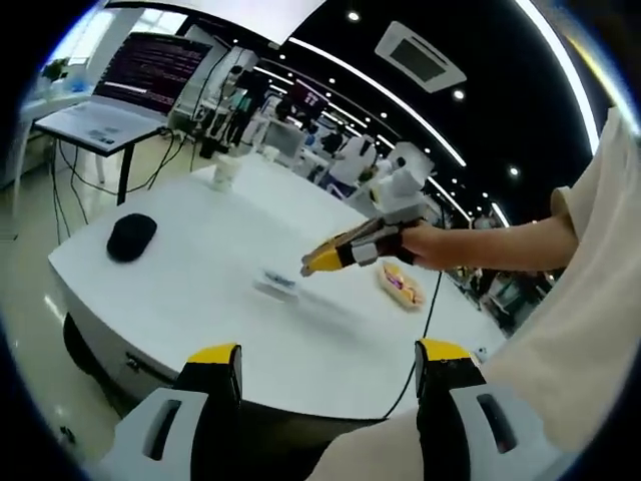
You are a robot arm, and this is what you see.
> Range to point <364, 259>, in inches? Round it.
11
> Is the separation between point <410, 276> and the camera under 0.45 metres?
No
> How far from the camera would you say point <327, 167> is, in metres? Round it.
2.80
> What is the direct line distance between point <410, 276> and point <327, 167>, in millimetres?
2293
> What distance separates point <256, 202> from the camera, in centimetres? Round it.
58
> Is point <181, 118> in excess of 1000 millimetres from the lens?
Yes
